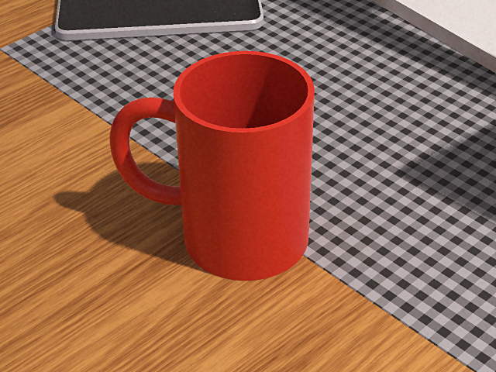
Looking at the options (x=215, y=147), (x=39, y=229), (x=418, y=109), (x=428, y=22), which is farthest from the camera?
(x=428, y=22)

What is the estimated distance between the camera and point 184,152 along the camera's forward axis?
1.498ft

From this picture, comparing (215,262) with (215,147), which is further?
(215,262)

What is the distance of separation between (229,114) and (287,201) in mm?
63

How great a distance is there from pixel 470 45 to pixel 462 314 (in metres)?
0.23

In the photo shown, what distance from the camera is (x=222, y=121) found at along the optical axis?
0.50 meters

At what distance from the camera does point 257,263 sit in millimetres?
483

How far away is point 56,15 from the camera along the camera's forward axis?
691 millimetres

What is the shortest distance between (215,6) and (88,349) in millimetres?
306

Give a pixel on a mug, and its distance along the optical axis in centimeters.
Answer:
(234, 168), 44.3 centimeters

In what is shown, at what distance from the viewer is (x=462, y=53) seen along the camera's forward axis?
2.121 ft

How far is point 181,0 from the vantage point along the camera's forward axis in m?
0.69

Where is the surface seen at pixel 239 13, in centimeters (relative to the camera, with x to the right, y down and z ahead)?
(-0.6, -12.0, 67.3)

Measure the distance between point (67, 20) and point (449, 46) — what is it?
10.33 inches

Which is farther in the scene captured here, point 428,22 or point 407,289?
point 428,22

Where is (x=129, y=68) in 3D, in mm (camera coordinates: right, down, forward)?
(-78, -77, 638)

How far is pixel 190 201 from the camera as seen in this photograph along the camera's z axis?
47.5cm

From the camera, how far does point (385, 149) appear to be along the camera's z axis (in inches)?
22.43
